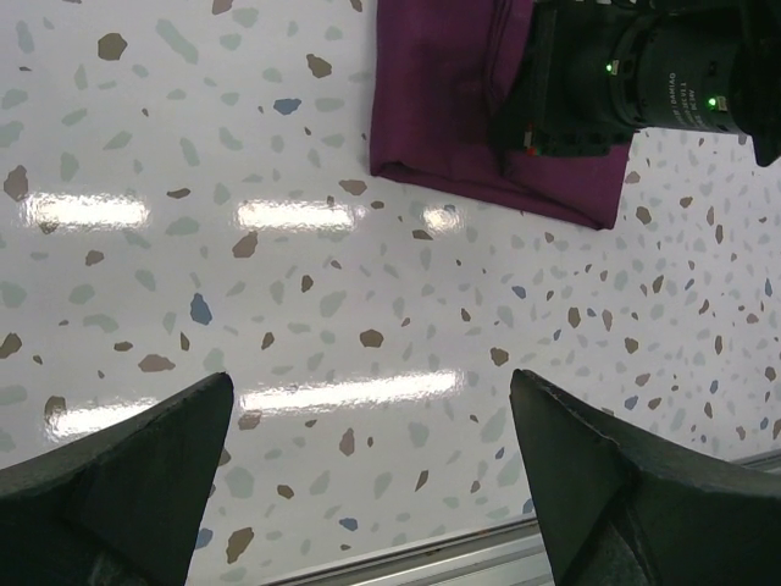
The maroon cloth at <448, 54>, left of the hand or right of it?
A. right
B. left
A

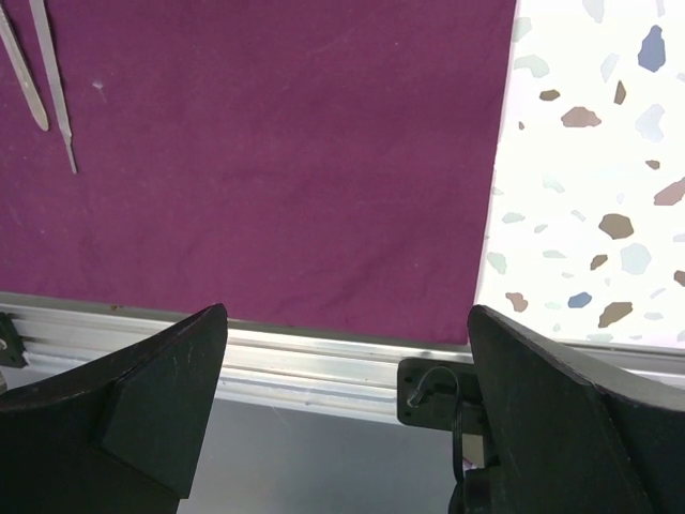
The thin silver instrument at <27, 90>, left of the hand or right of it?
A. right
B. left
B

